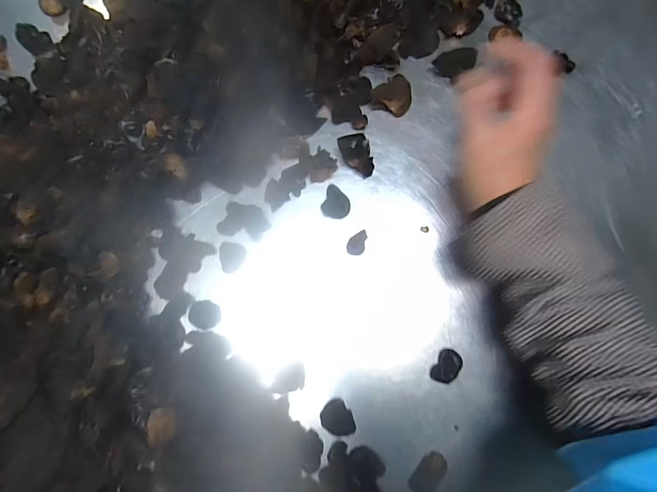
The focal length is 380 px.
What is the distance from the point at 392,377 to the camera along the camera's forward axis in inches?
15.80

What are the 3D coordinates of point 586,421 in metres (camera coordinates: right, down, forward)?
(0.191, 0.130, 0.286)

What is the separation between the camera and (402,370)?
0.40 metres

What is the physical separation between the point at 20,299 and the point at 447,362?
1.386 ft

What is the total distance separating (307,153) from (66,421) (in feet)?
1.11

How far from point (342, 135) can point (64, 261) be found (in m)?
0.32

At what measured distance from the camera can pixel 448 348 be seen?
0.40 metres

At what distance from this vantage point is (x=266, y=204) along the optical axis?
425 mm

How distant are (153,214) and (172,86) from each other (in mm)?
136

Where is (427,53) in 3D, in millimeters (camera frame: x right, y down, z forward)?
(117, -229, 448)

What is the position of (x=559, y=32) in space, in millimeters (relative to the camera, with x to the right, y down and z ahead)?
(275, -255, 454)

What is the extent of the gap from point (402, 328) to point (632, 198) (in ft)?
0.97

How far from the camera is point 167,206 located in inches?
16.27

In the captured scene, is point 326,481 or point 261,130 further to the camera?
point 261,130

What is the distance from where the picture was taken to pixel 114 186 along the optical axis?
1.272 ft

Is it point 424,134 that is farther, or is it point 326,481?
point 424,134

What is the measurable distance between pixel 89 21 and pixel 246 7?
0.617 ft

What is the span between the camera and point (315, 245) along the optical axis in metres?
0.43

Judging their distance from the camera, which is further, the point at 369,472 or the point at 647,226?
the point at 647,226

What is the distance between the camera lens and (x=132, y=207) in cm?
39.6

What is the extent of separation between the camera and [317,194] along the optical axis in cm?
43.2
